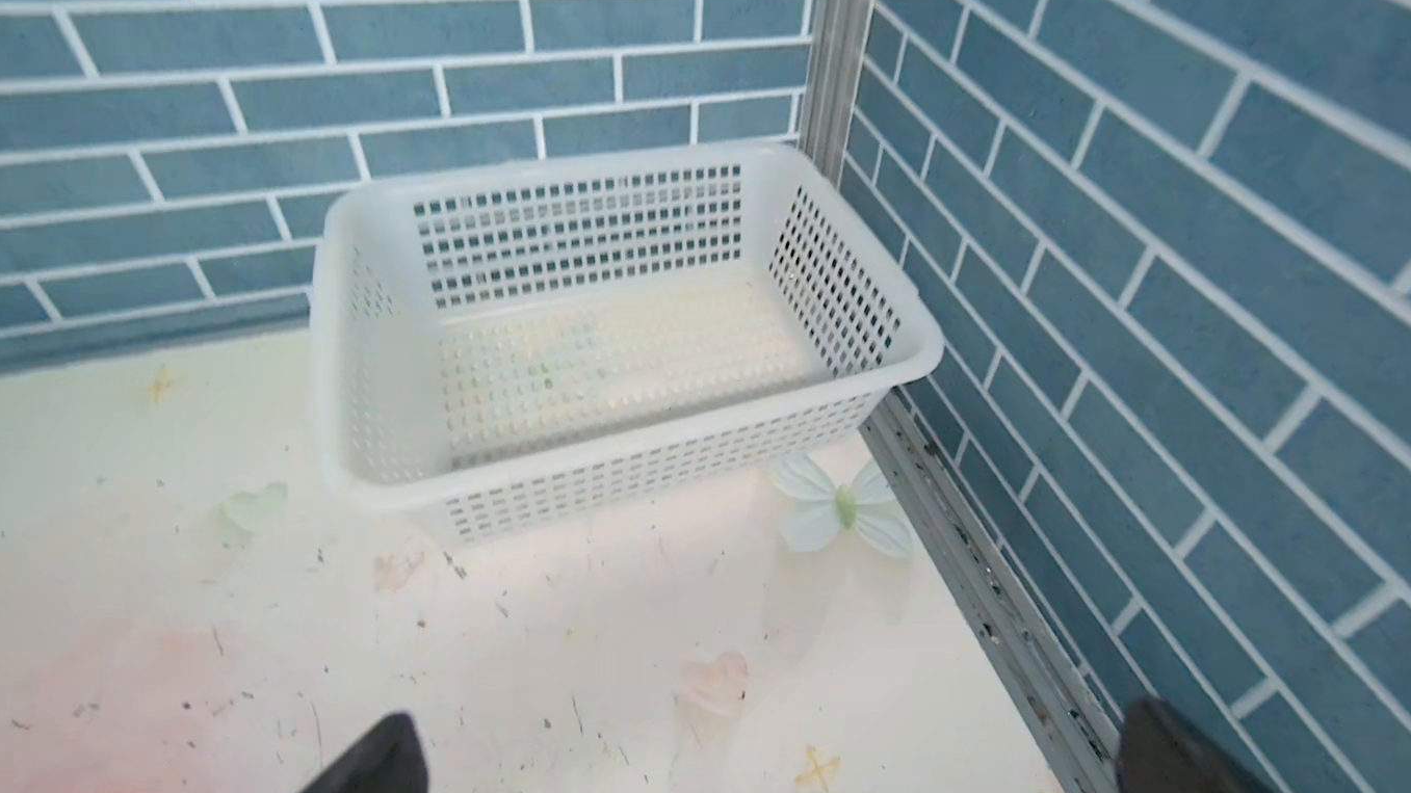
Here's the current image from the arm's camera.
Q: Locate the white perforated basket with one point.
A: <611, 485>
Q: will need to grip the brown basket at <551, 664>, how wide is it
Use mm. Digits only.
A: Can't see any brown basket
